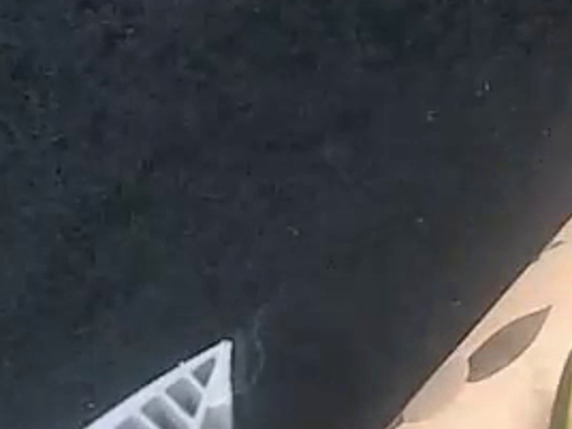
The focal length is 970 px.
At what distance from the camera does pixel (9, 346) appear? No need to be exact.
17 cm.
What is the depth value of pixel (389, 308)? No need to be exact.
18 cm.
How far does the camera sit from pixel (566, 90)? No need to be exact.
19 cm.
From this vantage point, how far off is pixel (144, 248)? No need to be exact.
18 cm.
